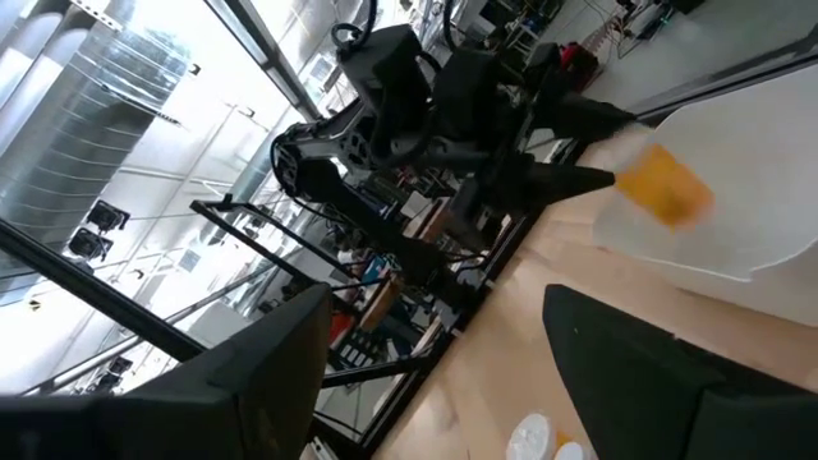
distance, fingertips to the orange bottle near (662, 185) (m): 0.276
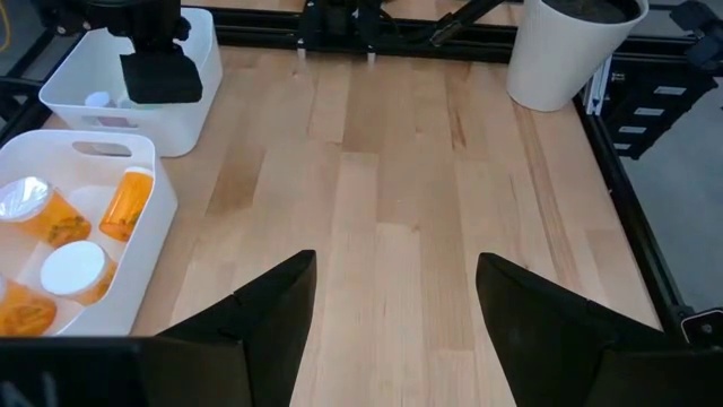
distance, fingertips to the white pot near (569, 51) (m): 0.449
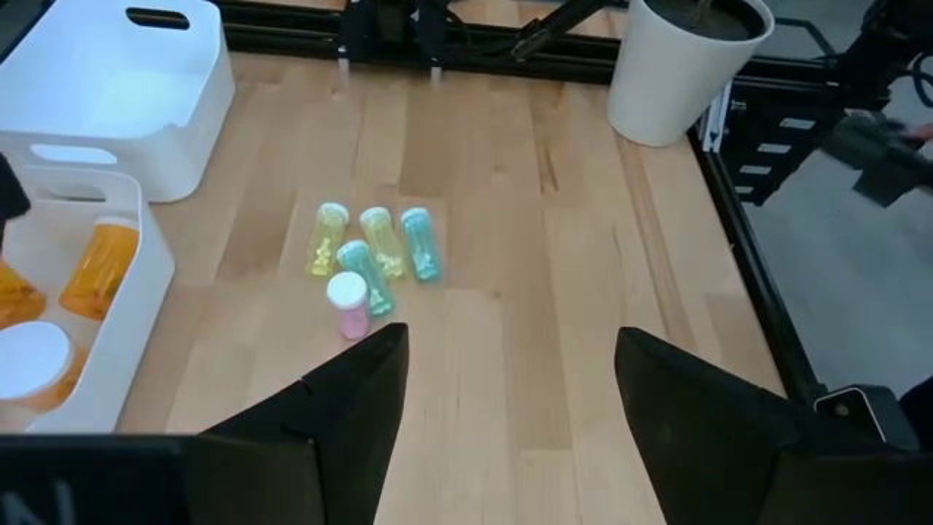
distance, fingertips to the pink cap near (347, 296) (m): 0.230
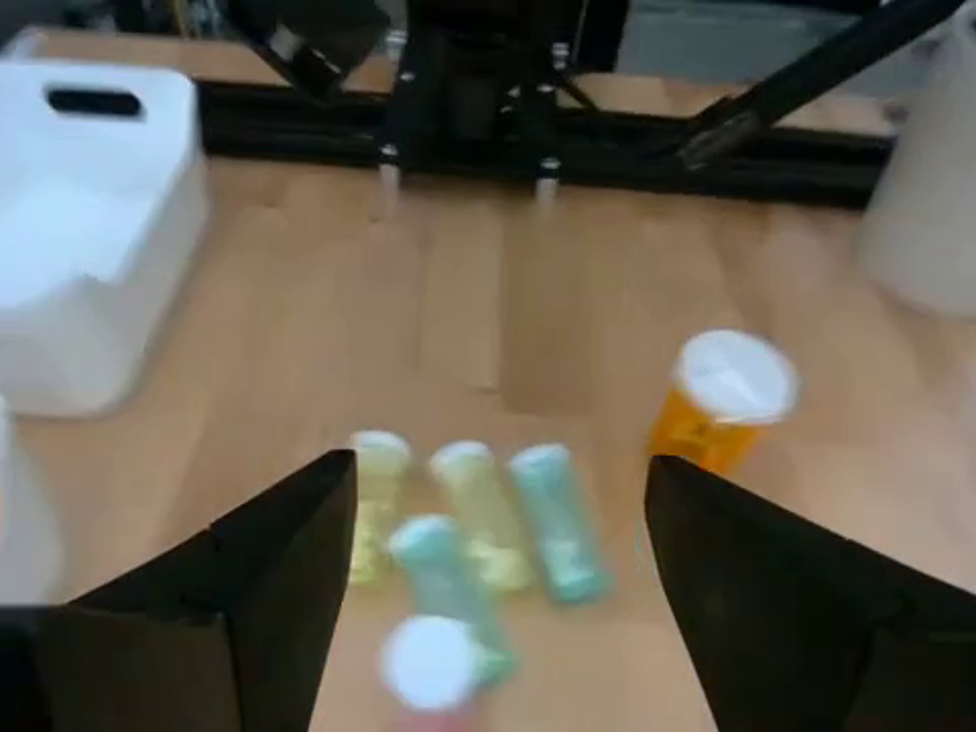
distance, fingertips to the white cap near (438, 655) (m): 0.104
